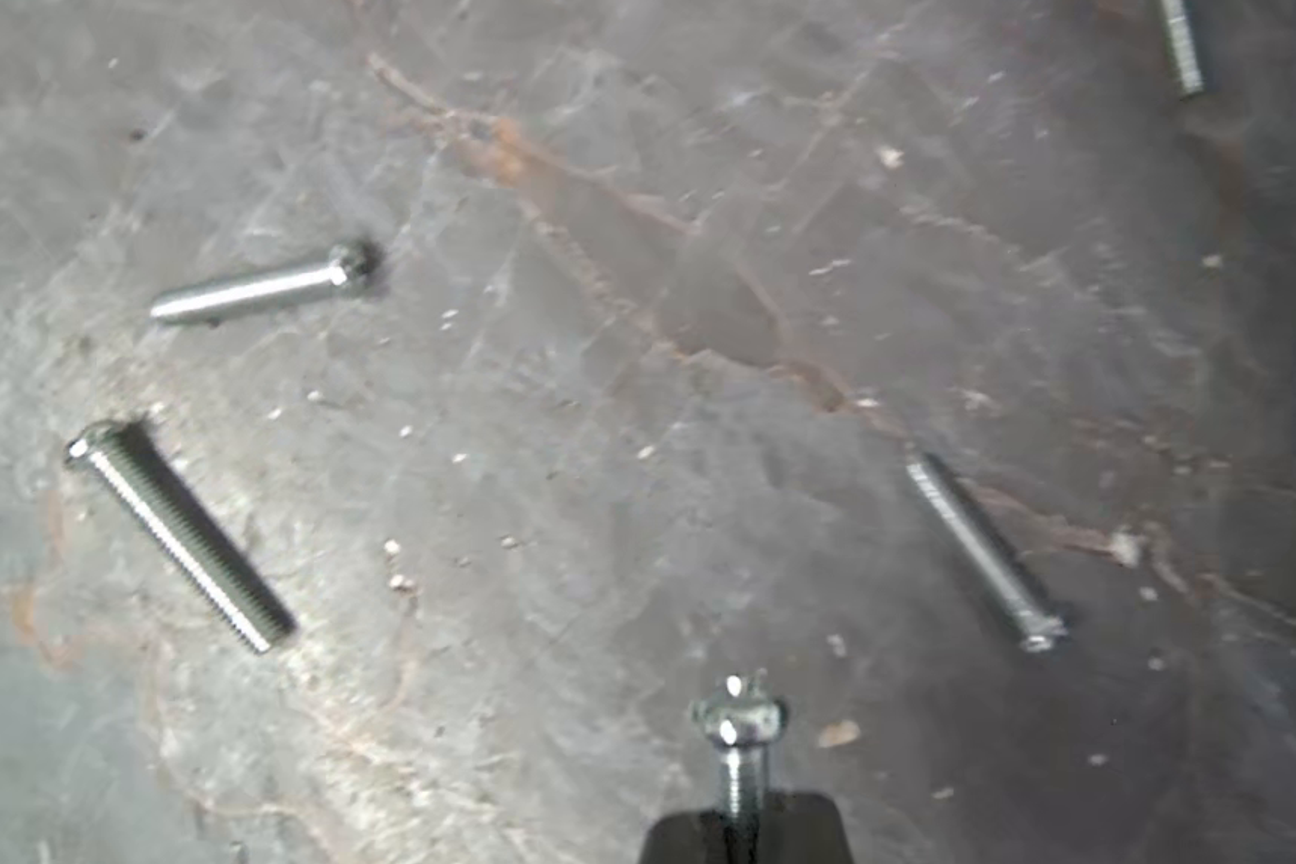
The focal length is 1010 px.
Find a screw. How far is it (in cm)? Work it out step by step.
Position in the image: (112, 448)
Edges: (90, 427), (290, 630)
Size in pixels = sqrt((290 - 90)^2 + (630 - 427)^2) = 285 px
True size: about 4.4 cm
Distance from the camera = focal length * true size / size in pixels = 1010 * 4.4 / 285 = 15.6 cm
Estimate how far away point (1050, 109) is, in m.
0.18
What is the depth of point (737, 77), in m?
0.18
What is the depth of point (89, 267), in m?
0.17
